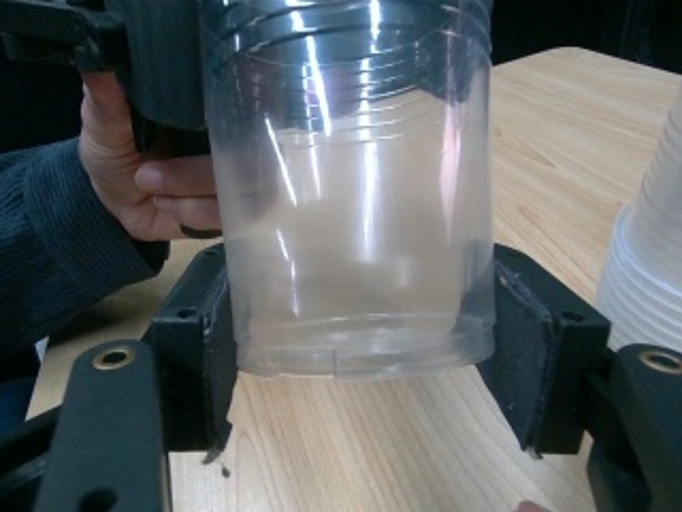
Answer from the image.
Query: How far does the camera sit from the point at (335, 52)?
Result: 72 mm
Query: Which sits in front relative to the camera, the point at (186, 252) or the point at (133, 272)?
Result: the point at (133, 272)
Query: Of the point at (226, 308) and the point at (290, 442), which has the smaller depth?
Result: the point at (226, 308)
